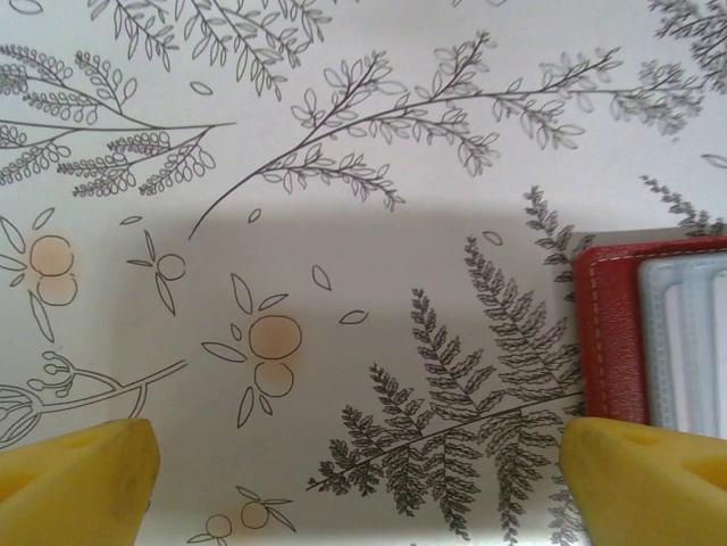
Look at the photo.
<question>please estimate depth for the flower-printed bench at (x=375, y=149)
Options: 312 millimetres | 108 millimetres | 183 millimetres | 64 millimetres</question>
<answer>108 millimetres</answer>
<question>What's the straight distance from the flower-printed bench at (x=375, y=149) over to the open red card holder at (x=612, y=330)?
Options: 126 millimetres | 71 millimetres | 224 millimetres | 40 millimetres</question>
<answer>71 millimetres</answer>
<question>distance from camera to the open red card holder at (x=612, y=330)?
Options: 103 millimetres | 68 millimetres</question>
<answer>103 millimetres</answer>
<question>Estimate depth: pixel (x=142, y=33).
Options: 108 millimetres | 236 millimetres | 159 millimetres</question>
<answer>108 millimetres</answer>
